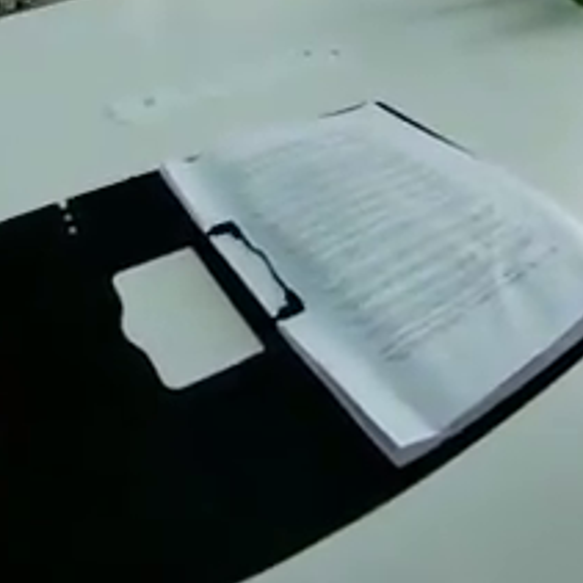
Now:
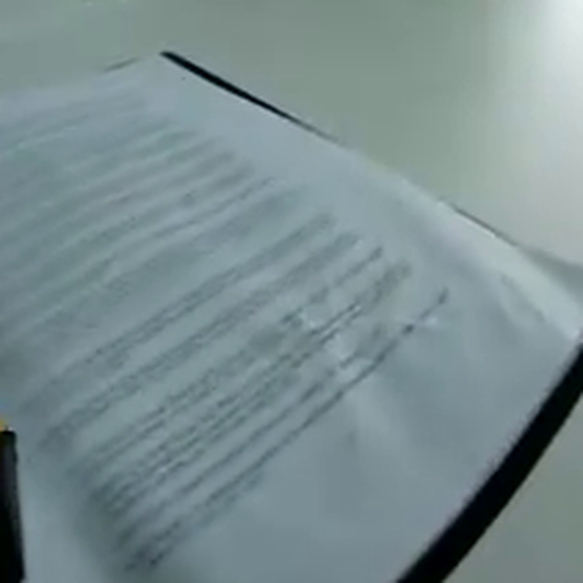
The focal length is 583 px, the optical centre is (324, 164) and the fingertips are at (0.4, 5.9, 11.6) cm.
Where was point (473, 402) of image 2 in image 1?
[565, 300]
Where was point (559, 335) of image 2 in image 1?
out of view
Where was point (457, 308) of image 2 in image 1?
[561, 256]
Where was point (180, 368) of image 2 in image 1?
[416, 275]
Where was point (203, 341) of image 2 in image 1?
[428, 263]
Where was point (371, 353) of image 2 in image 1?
[513, 273]
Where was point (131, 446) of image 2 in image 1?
[390, 308]
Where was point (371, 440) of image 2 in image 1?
[512, 312]
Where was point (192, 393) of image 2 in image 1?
[422, 286]
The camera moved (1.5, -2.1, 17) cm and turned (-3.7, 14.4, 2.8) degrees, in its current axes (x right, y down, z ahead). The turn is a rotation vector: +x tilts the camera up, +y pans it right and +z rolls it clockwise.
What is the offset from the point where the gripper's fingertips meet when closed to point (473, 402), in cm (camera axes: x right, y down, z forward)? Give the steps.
Match in image 1: (565, 300)
Lens distortion: large, but it mostly cancels out here
Without the rotation = (565, 300) rotated by (3.7, -14.4, -2.8) degrees = (410, 245)
Shift in y = 245 - 402 = -157 px
Pixels from centre = 245 - 164 = 81 px
Depth = (focal length · move down - pixels from centre · move ahead) / shift = (583 · (-2.1) - 81 · 17) / (-157) = (-1224.3 - 1377) / (-157) = -2601.3 / (-157) = 16.6 cm
Right of the camera ≈ 4.6 cm
Down from the camera ≈ 7.4 cm
From the fingertips = (right, down, depth) - fingertips = (4.6, 7.4, 16.6) - (0.4, 5.9, 11.6) = (4.2, 1.5, 5.0) cm
Between the fingers? no
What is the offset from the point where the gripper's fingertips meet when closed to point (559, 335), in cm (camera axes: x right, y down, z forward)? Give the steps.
Match in image 1: out of view, so can't triangulate
Depth by eye ≈ 18.6 cm
Right of the camera ≈ 8.2 cm
Down from the camera ≈ 6.0 cm
From the fingertips = (right, down, depth) - fingertips = (8.2, 6.0, 18.6) - (0.4, 5.9, 11.6) = (7.8, 0.1, 7.0) cm
Between the fingers? no
